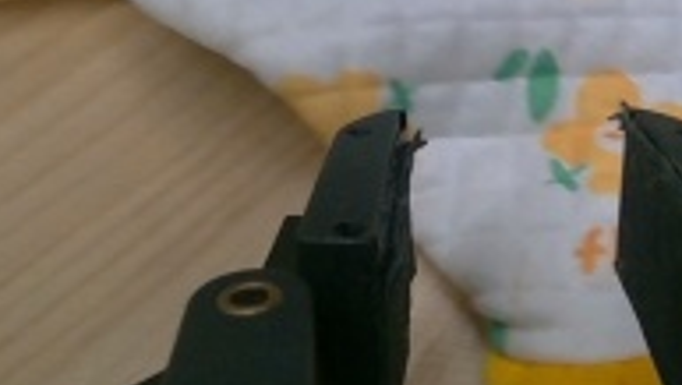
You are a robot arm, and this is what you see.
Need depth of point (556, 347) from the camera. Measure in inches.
5
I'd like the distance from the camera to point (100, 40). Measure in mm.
179
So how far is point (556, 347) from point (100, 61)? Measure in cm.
12
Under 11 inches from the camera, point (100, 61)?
yep
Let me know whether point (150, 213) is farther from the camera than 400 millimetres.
nope
